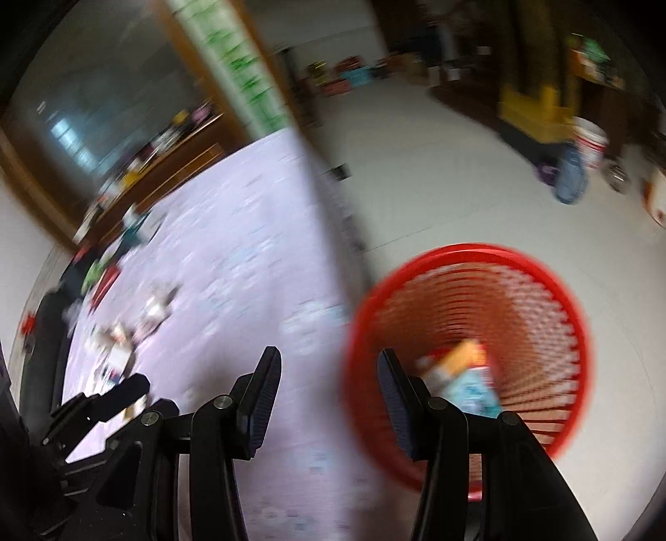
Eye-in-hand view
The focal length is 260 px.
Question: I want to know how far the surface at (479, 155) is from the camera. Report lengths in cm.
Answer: 138.3 centimetres.

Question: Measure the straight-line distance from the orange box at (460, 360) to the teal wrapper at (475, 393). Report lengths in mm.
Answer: approx 44 millimetres

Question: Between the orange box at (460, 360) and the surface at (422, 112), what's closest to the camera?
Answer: That's the orange box at (460, 360).

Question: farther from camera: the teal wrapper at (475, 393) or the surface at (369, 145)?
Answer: I'd go with the surface at (369, 145).

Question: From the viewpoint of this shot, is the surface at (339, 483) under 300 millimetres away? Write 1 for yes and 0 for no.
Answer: 1

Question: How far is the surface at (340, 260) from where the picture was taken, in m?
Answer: About 0.306 metres.

